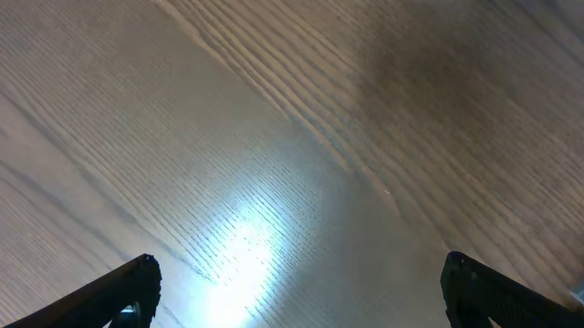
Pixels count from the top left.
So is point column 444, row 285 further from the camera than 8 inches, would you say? no
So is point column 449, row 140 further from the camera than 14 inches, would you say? no
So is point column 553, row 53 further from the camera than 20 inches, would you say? no
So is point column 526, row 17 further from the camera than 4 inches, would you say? yes
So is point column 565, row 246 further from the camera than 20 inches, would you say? no
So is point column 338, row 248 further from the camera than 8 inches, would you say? yes
